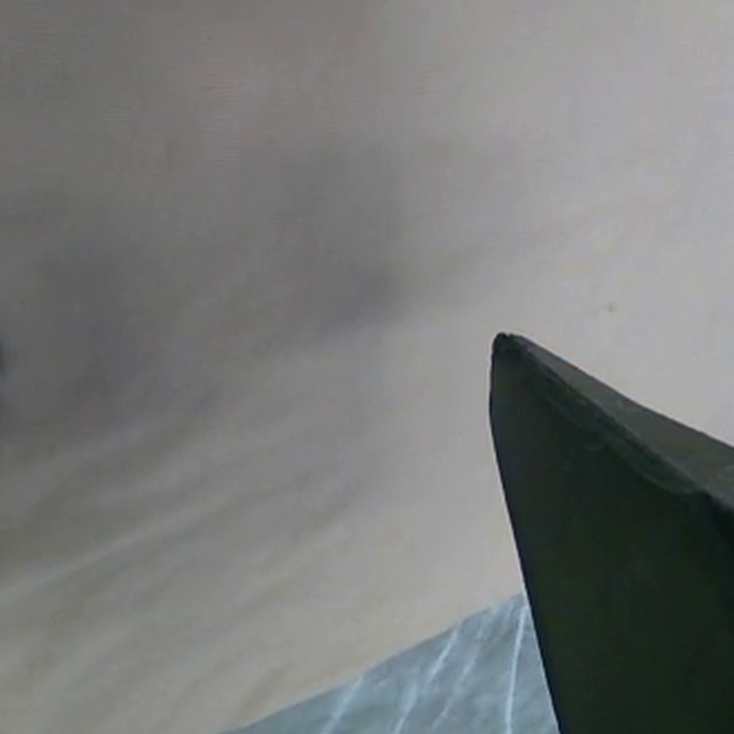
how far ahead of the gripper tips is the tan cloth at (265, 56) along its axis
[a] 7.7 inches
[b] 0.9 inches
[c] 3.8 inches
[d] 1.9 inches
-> d
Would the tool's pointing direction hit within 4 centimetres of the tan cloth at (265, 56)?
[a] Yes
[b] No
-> a
